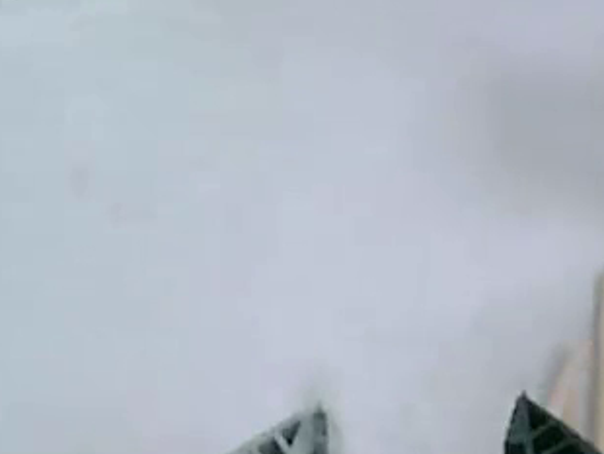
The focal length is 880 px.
From the lens, the spot at x=189, y=285 is about 13.7in away.
Subtracting the depth of the spot at x=575, y=361 from that of the spot at x=375, y=279 gives 1.9in.
Out of the spot at x=133, y=302 and the spot at x=445, y=28, closest to the camera is the spot at x=133, y=302.
The distance separating the spot at x=445, y=28 and the spot at x=189, y=285 is roughly 6.7in.
Between the spot at x=289, y=291 and the spot at x=267, y=98, the one closer to the camera is the spot at x=289, y=291.
